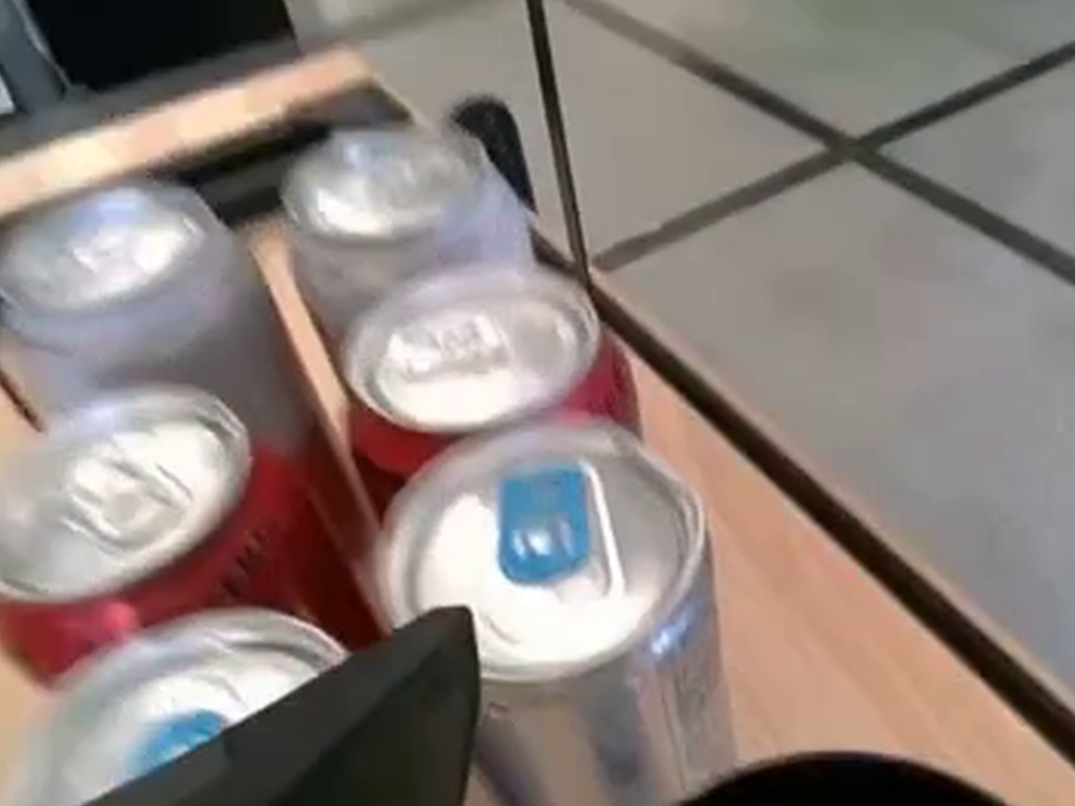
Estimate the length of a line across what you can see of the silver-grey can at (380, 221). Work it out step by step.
Physical size ≈ 5.7 cm
Opposite edges: (295, 262), (492, 168)
Apparent size = √((492 - 295)² + (262 - 168)²) = 218 px
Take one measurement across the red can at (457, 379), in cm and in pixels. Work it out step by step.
Physical size ≈ 5.6 cm
Opposite edges: (348, 416), (600, 331)
Apparent size = √((600 - 348)² + (416 - 331)²) = 266 px
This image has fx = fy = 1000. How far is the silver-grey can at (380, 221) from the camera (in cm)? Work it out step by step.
Distance from the camera = focal length · physical size / apparent size = 1000 · 5.7 / 218 = 26.1 cm
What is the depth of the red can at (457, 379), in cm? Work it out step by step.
Distance from the camera = focal length · physical size / apparent size = 1000 · 5.6 / 266 = 21.1 cm
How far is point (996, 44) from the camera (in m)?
2.594
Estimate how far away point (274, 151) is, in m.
0.604
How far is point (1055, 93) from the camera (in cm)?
238.1
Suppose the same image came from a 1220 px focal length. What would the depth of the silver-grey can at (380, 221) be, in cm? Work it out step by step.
Distance from the camera = focal length · physical size / apparent size = 1220 · 5.7 / 218 = 31.9 cm
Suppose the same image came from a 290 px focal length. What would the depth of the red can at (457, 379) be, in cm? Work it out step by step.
Distance from the camera = focal length · physical size / apparent size = 290 · 5.6 / 266 = 6.1 cm
